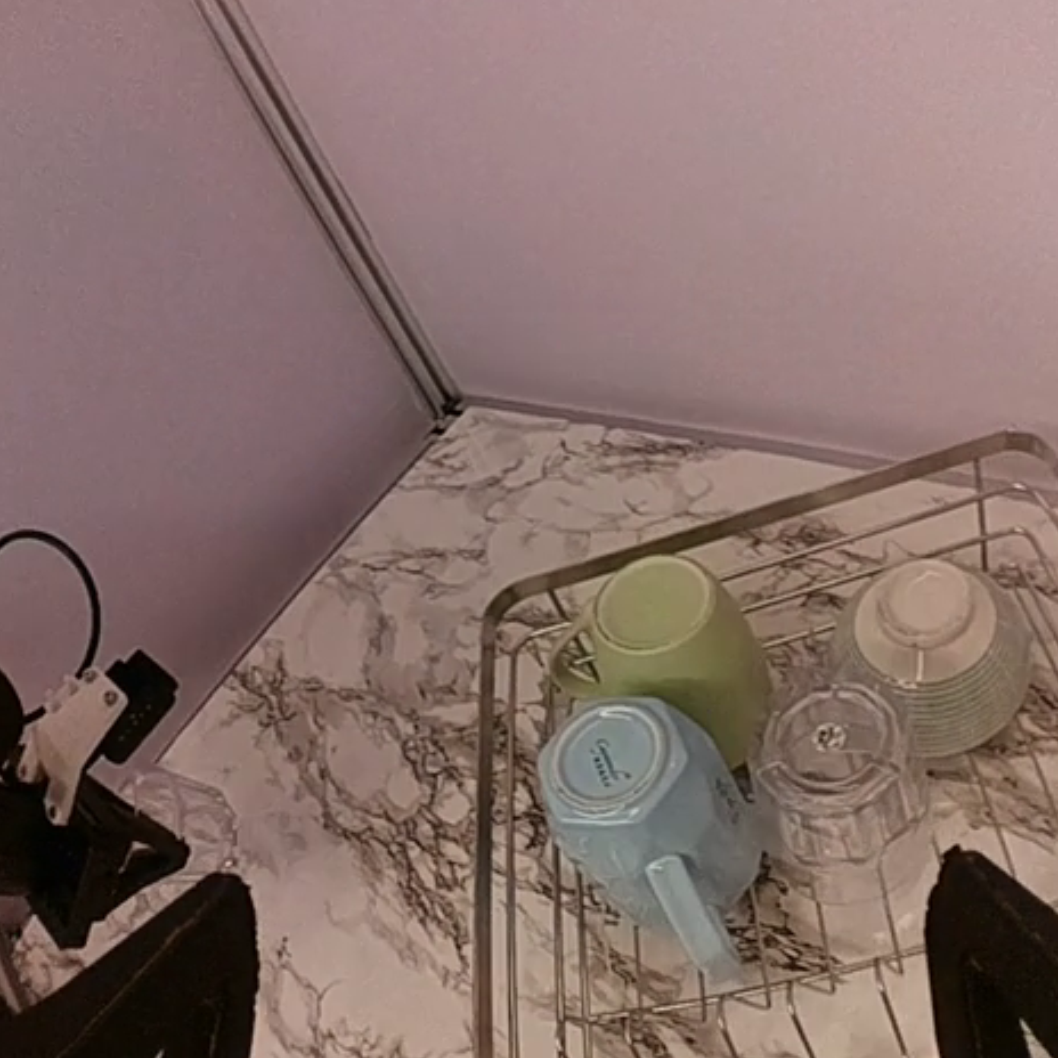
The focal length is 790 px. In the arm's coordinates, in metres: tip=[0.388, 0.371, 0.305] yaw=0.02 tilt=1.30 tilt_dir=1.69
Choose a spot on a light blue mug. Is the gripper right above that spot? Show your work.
Light blue mug: pixel (646, 806)
Where the gripper would land: below the image
Offset right in the image: about -0.033 m
Offset up in the image: about 0.100 m
Image right, in the arm's axes = (cos(yaw), sin(yaw)) = (cos(0.02), sin(0.02)) = (1.000, 0.020)
Image up, in the arm's axes = (-sin(yaw), cos(yaw)) = (-0.020, 1.000)
Move = offset right * image right + offset up * image up = -0.033 * (1.000, 0.020) + 0.100 * (-0.020, 1.000) = (-0.035, 0.099) m
Target = tip + move = (0.388, 0.371) + (-0.035, 0.099) = (0.353, 0.470) m
Distance to move = sqrt((-0.035)^2 + 0.099^2) = 0.105 m
Lined up (within 0.02 m)? 0.105 >= 0.02, so no
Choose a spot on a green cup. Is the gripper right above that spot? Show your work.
Green cup: pixel (666, 632)
Where the gripper would land: below the image
Offset right in the image: about -0.019 m
Offset up in the image: about 0.182 m
Image right, in the arm's axes = (cos(yaw), sin(yaw)) = (cos(0.02), sin(0.02)) = (1.000, 0.020)
Image up, in the arm's axes = (-sin(yaw), cos(yaw)) = (-0.020, 1.000)
Move = offset right * image right + offset up * image up = -0.019 * (1.000, 0.020) + 0.182 * (-0.020, 1.000) = (-0.023, 0.182) m
Target = tip + move = (0.388, 0.371) + (-0.023, 0.182) = (0.365, 0.553) m
Distance to move = sqrt((-0.023)^2 + 0.182^2) = 0.183 m
Lined up (within 0.02 m)? 0.183 >= 0.02, so no
